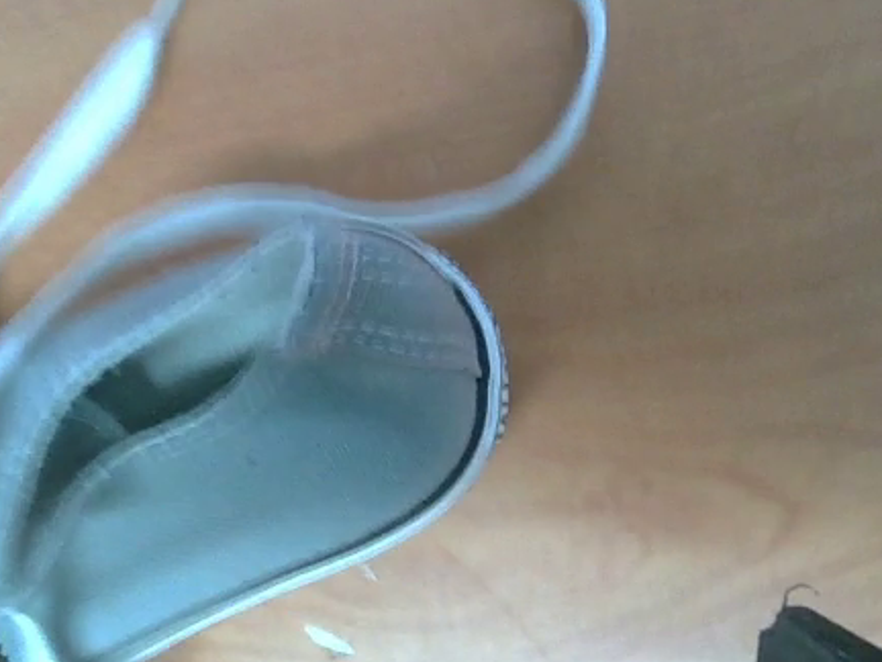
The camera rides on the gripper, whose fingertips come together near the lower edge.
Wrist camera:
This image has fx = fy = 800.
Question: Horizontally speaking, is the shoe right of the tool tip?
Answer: No.

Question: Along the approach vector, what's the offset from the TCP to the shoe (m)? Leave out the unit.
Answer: 0.078

